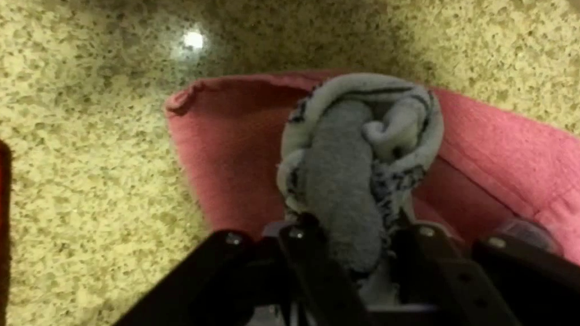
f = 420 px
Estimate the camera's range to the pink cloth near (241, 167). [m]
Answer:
0.233 m
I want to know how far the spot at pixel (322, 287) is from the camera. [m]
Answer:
0.094 m
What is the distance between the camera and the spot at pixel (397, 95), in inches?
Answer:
6.1 in
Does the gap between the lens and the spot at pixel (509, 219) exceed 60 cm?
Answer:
No
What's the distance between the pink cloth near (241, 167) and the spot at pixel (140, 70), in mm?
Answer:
78 mm
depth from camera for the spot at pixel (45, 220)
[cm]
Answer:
22.7 cm
